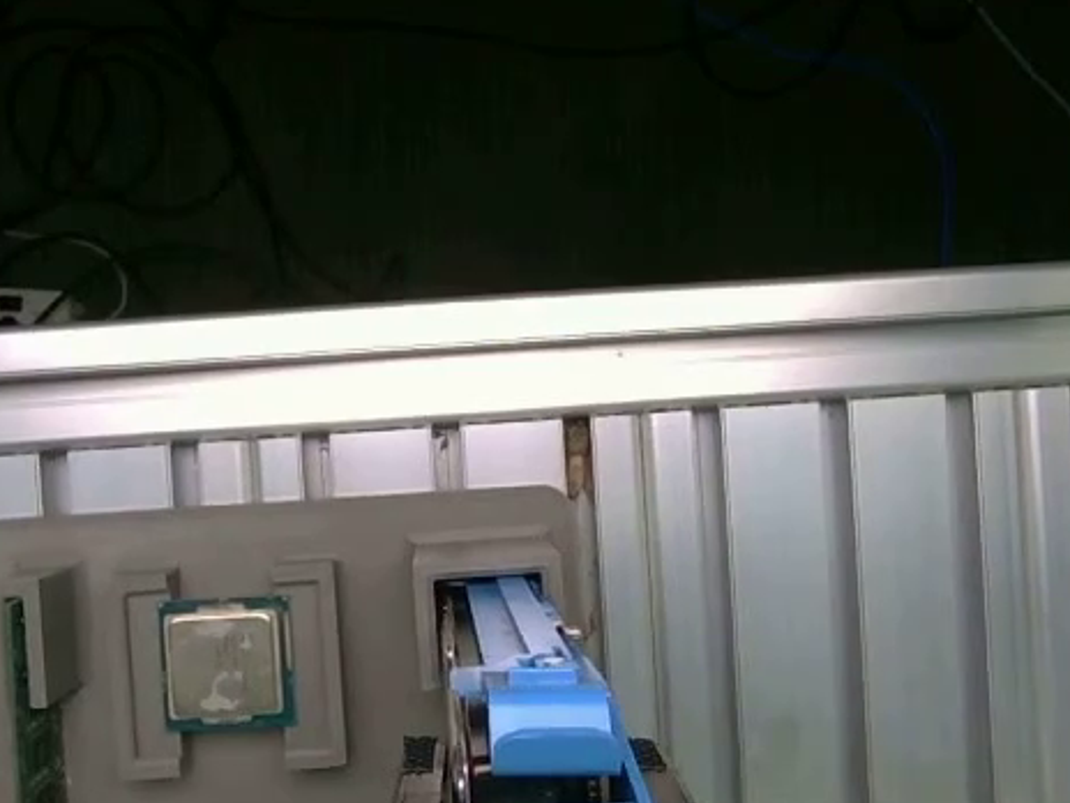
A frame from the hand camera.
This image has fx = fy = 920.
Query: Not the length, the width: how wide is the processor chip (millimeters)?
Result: About 35 millimetres.
